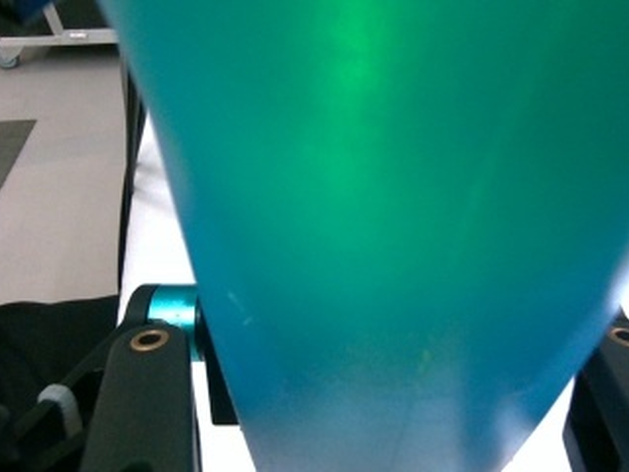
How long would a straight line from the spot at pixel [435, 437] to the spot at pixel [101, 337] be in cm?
32.9 cm

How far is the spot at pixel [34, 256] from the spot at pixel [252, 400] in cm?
125.8 cm

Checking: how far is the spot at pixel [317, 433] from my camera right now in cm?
7.2 cm

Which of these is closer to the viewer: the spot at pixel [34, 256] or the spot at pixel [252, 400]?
the spot at pixel [252, 400]

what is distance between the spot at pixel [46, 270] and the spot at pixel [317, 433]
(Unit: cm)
121.4 cm

